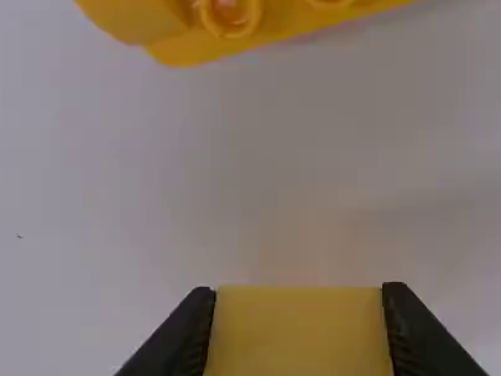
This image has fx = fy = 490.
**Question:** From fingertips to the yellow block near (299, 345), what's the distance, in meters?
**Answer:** 0.01 m

